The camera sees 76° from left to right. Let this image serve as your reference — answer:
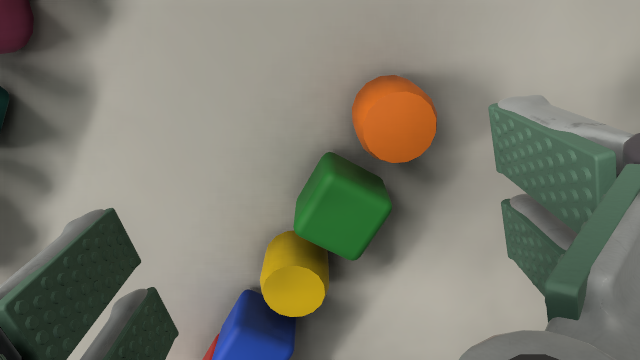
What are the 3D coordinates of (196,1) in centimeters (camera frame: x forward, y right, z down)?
(15.3, -4.6, -6.6)

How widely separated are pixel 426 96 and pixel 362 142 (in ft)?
0.090

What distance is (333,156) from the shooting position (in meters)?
0.167

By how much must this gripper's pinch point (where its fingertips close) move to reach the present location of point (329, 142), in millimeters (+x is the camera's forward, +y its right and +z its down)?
(46, 5, -32)

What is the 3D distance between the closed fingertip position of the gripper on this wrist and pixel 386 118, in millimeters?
47

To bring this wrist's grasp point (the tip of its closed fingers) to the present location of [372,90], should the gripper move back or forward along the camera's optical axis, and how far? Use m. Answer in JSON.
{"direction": "forward", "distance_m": 0.020}

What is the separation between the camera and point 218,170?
0.178 meters

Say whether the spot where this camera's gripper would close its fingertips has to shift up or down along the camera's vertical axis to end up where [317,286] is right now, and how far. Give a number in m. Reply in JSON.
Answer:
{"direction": "down", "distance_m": 0.028}

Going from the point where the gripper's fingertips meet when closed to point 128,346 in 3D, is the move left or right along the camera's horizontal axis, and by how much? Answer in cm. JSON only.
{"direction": "left", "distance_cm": 5.3}

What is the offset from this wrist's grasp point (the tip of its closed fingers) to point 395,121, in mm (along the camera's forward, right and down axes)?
(15, 27, -36)

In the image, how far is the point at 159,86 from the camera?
0.165m

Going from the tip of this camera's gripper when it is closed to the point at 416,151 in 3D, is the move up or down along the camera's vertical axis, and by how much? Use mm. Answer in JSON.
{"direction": "up", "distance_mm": 26}

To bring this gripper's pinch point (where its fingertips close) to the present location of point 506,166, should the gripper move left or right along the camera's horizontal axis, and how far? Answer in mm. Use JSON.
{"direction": "right", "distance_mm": 52}

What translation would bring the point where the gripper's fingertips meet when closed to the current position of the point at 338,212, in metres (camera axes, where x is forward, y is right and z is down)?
(0.025, 0.008, -0.004)

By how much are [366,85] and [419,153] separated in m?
0.035

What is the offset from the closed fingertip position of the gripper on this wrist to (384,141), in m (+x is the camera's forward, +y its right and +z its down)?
(0.018, 0.024, -0.030)

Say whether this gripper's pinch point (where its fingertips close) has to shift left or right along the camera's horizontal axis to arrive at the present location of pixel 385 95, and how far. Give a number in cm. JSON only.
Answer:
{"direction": "right", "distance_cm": 2.4}

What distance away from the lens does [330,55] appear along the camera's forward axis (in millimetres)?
161

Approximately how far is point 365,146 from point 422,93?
0.027 metres

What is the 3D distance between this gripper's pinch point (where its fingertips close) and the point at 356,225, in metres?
0.031
